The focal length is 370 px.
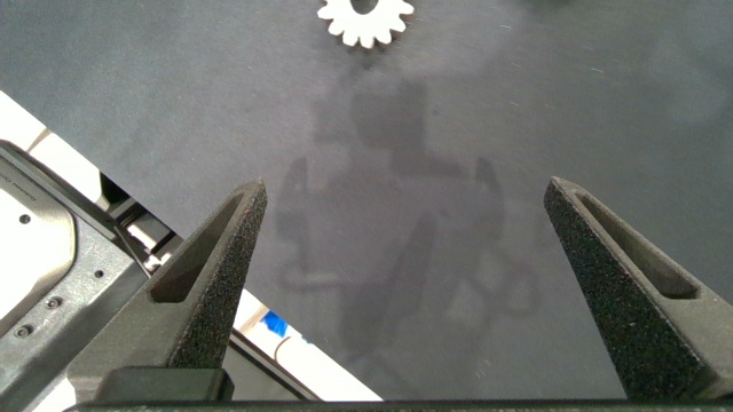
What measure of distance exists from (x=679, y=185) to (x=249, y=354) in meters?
0.307

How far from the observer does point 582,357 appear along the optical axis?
0.785ft

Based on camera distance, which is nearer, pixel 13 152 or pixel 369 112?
pixel 369 112

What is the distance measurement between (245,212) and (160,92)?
0.140 meters

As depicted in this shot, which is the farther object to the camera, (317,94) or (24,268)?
(24,268)

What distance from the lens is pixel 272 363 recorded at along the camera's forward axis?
289mm

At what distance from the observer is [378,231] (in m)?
0.219

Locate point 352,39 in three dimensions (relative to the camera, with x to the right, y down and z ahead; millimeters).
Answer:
(-9, -75, 166)

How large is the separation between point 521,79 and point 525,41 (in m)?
0.018

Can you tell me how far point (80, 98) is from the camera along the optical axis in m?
0.204

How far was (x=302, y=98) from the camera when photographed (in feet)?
0.652

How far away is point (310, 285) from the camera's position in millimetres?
232

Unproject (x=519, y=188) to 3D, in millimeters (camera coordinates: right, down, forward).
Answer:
(83, -10, 208)

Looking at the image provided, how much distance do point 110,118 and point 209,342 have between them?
0.606 feet

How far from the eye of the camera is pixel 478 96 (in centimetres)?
19.4

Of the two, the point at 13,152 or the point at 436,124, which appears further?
the point at 13,152

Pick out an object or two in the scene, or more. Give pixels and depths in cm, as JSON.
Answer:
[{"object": "gear", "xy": [368, 17], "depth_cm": 16.3}]

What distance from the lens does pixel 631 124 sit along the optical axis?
19.5cm
